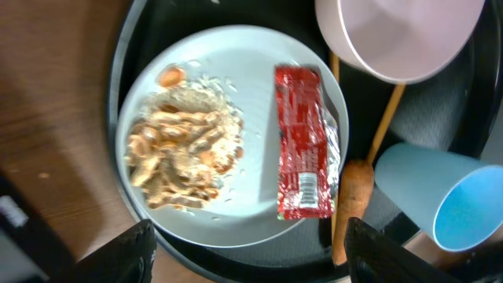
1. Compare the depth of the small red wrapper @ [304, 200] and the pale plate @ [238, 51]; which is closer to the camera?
The pale plate is closest.
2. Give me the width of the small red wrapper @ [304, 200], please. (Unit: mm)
roughly 39 mm
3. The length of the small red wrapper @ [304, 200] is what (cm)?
I'd say 13.5 cm.
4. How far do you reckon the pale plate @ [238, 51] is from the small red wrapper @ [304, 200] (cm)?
About 14.1 cm.
